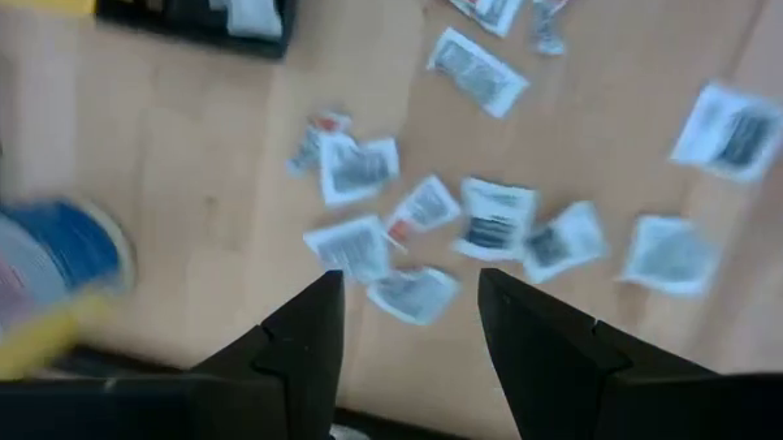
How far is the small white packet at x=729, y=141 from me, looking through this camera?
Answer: Roughly 10.5 in.
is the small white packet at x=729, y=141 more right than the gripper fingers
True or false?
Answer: True.
